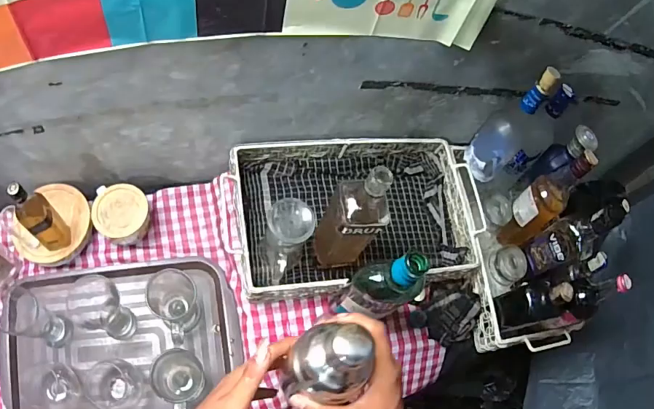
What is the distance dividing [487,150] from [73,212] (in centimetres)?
74.8

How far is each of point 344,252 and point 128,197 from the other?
37.8 cm

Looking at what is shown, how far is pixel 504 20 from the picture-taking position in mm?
590

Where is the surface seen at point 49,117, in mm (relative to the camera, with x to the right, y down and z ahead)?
(-403, -146, 572)

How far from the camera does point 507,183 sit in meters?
0.89

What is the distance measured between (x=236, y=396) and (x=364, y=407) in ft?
0.38

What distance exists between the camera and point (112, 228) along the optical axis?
2.259ft

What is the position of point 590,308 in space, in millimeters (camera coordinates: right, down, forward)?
(449, 146, 641)

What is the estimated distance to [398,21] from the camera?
0.57 meters

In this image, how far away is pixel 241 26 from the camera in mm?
525

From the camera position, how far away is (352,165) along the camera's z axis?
84.5 centimetres

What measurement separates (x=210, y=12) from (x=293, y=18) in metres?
0.10

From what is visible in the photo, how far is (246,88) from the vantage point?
2.112ft

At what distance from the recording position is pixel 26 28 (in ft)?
1.49

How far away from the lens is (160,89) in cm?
60.1

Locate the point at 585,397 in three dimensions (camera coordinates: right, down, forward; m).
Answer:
(0.577, 0.368, 0.779)
